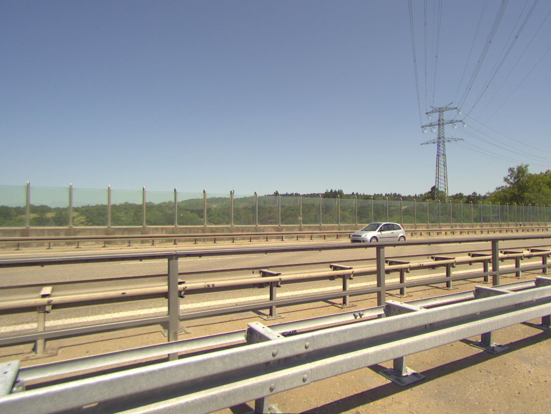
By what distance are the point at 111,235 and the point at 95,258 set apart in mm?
7437

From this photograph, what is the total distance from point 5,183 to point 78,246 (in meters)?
5.05

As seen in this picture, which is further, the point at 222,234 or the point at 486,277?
the point at 222,234

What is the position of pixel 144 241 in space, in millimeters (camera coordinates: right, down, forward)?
(-8243, 2106, 21753)

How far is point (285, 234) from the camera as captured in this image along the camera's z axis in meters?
27.1

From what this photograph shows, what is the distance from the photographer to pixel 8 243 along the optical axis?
18.8 m

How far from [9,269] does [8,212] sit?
11.1 metres

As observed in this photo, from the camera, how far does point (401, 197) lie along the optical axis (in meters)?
33.7

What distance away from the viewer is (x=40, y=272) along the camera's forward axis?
31.9 ft

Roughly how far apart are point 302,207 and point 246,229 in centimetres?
539

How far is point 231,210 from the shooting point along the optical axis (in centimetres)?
2515

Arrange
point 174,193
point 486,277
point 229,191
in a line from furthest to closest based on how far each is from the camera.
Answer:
point 229,191
point 174,193
point 486,277

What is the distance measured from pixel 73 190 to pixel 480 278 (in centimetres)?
2109

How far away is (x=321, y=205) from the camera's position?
28898mm

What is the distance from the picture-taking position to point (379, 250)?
51.1 ft

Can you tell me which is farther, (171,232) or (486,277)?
(171,232)

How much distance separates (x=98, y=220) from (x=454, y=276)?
65.7ft

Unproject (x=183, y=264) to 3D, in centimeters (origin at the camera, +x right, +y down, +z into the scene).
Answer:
(-302, 182, 1124)

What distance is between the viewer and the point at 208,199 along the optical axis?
24337 mm

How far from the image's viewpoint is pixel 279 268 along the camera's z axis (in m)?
10.1

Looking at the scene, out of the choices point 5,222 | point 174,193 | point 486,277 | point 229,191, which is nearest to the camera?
point 486,277

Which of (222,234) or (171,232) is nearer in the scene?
(171,232)

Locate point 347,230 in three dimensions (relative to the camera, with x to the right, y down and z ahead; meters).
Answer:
(6.18, 1.93, 28.72)
